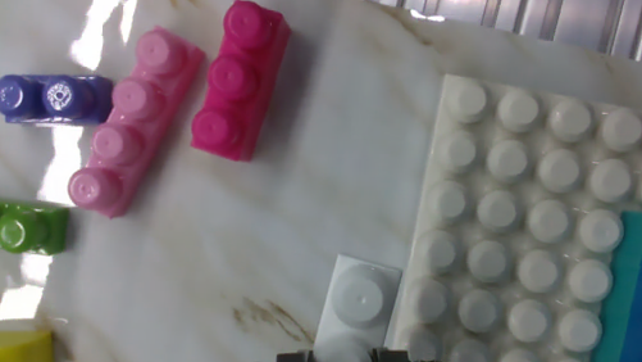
Q: Of the blue brick located at (x=33, y=98) or the pink brick located at (x=148, y=96), which one would someone be wrong to call the one on the right in this photo?
A: the blue brick
Q: Which direction, right or left, is a sideways-moving arm going if it passes over the blue brick located at (x=33, y=98) before the pink brick located at (x=148, y=96)?
A: right
